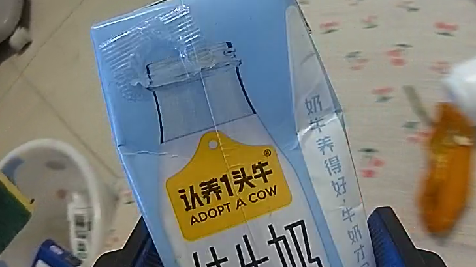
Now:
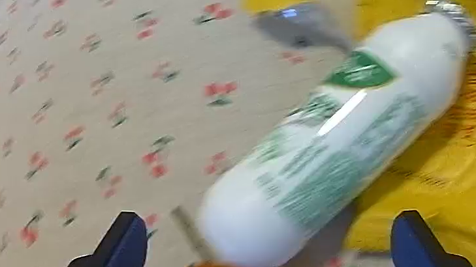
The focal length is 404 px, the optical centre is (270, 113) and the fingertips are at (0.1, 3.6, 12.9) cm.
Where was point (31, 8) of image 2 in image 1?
out of view
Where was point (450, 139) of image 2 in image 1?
out of view
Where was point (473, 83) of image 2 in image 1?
out of view
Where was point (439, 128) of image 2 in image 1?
out of view
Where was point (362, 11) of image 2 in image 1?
out of view
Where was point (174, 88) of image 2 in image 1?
[413, 17]
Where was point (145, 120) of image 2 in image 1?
[391, 30]
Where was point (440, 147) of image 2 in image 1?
out of view
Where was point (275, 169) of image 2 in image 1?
out of view
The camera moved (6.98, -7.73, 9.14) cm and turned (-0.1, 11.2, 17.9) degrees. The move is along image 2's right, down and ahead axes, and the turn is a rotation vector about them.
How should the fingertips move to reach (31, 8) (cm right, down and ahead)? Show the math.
Same point in image 1: out of view, so can't triangulate
Estimated depth ≈ 26.3 cm
Right of the camera ≈ -18.4 cm
Down from the camera ≈ -8.1 cm
Offset = (right, down, depth) − fingertips = (-18.4, -8.1, 26.3) − (0.1, 3.6, 12.9) = (-18.5, -11.7, 13.4) cm
Between the fingers? no
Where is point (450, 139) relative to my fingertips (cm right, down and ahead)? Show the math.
Same point in image 1: out of view, so can't triangulate
Estimated depth ≈ 13.7 cm
Right of the camera ≈ 6.6 cm
Down from the camera ≈ 1.0 cm
Offset = (right, down, depth) − fingertips = (6.6, 1.0, 13.7) − (0.1, 3.6, 12.9) = (6.5, -2.6, 0.8) cm
Between the fingers? no
